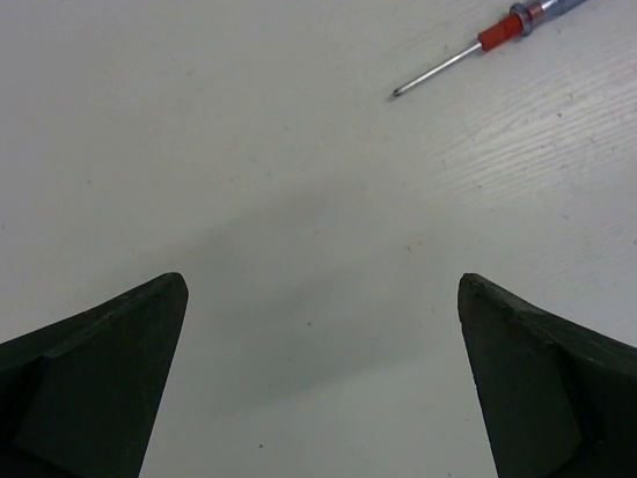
Input: Where along the depth axis is the spot at pixel (125, 20), counting from the camera, in mm? Format: JSON
Output: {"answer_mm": 318}
Input: If I'm looking through this camera, how far away is the spot at pixel (375, 392), in mm? Format: JSON
Output: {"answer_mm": 313}
Input: Tell me the distance from the camera to the spot at pixel (404, 369). In mm, please. Format: JSON
Output: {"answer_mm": 307}
Input: Distance of the spot at pixel (511, 370) from the lens, in mm? Format: JSON
Output: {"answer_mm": 102}
Input: Give me the range from the camera to the spot at pixel (537, 248). In mm, please. Format: JSON
Output: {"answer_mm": 279}
Input: For this image, determine the depth of the spot at pixel (439, 24). In mm, please. Format: JSON
Output: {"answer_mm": 275}
Input: i need the depth for the spot at pixel (425, 424)
In mm, please. Format: JSON
Output: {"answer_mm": 308}
